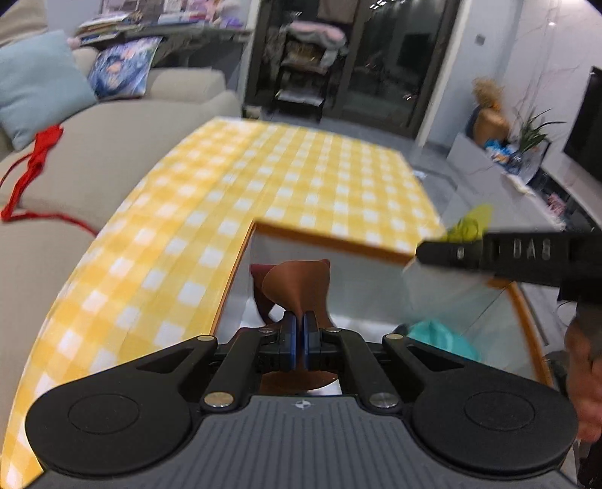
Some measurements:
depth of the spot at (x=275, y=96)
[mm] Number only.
2101
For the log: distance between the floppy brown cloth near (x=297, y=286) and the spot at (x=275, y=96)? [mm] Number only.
2370
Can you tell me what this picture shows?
A black gripper is in front of a floppy brown item at a white box on a table with a yellow and white checked cover, in a living room with a sofa, while a second black device is held at the right.
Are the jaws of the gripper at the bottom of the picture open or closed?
The gripper's jaws are closed together.
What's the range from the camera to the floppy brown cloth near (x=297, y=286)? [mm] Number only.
142
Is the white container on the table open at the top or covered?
It is open at the top.
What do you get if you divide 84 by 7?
It's 12
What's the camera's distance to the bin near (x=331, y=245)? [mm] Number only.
255
